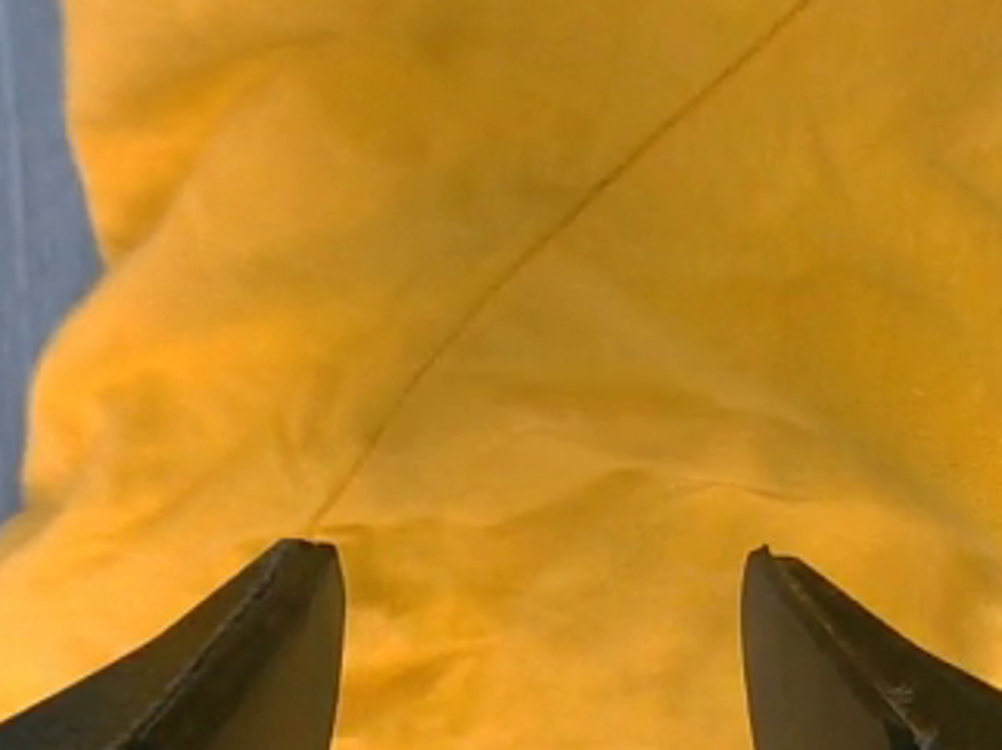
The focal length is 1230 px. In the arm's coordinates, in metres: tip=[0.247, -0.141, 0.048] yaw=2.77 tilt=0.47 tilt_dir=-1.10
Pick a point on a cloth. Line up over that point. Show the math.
Cloth: at (925, 132)
Where the gripper would land: (600, 465)
Offset right in the picture ~ 0.035 m
Offset up in the picture ~ 0.053 m
Picture right, in the arm's axes = (cos(yaw), sin(yaw)) = (cos(2.77), sin(2.77)) = (-0.932, 0.363)
Picture up, in the arm's axes = (-sin(yaw), cos(yaw)) = (-0.363, -0.932)
Move = offset right * picture right + offset up * picture up = 0.035 * (-0.932, 0.363) + 0.053 * (-0.363, -0.932) = (-0.052, -0.037) m
New position = tip + move = (0.247, -0.141) + (-0.052, -0.037) = (0.195, -0.178) m
Length of the move = sqrt((-0.052)**2 + (-0.037)**2) = 0.064 m
Already lined up (within 0.02 m)? 0.064 >= 0.02, so no
